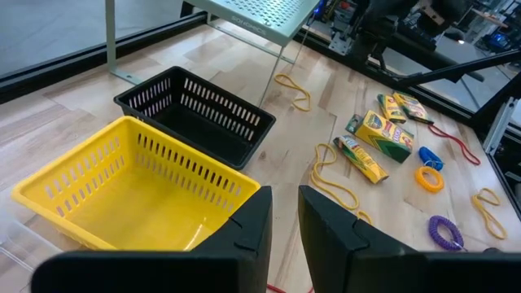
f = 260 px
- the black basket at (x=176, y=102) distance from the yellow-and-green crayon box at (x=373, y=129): 33.1 cm.
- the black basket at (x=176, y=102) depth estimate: 36.1 cm.
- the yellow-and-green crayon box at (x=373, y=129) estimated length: 12.4 cm.
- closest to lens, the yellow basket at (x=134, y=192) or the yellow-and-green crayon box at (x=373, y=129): The yellow basket.
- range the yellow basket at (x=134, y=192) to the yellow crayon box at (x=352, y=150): 30.8 cm.
